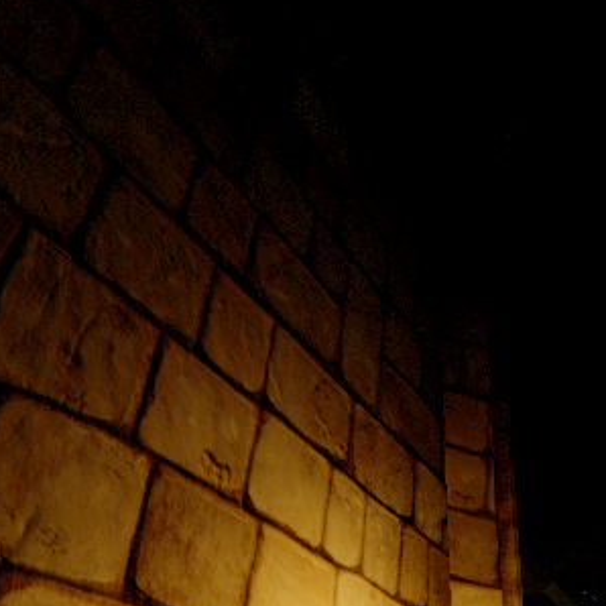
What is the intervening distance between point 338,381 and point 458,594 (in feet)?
4.13

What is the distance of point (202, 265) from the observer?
6.55 ft

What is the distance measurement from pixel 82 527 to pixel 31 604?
0.59 ft

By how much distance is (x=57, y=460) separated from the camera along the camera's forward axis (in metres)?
1.40

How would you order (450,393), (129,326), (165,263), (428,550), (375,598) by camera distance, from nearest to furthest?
1. (129,326)
2. (165,263)
3. (375,598)
4. (428,550)
5. (450,393)

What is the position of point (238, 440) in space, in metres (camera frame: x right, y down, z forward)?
(-0.18, 0.41, 1.90)

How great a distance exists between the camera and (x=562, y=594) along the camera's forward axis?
34.0 feet

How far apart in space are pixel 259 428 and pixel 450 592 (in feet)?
5.01

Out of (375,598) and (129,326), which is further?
(375,598)

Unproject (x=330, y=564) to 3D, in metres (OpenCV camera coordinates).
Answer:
(0.10, 0.89, 2.11)

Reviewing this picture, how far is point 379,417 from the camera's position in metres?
2.73

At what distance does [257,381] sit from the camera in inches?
80.8

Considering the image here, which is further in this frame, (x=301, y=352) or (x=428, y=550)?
(x=428, y=550)

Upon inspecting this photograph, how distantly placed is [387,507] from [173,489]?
1.19m

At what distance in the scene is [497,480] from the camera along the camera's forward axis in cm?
321

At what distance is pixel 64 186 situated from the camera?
1.64 metres

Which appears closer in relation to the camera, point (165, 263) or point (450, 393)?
point (165, 263)

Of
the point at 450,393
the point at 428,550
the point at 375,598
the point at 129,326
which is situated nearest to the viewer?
the point at 129,326

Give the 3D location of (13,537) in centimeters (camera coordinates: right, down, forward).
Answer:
(-54, 46, 128)

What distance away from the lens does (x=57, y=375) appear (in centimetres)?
147

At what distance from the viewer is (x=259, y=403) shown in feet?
6.65

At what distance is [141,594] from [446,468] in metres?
2.07

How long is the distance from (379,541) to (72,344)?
1470 mm
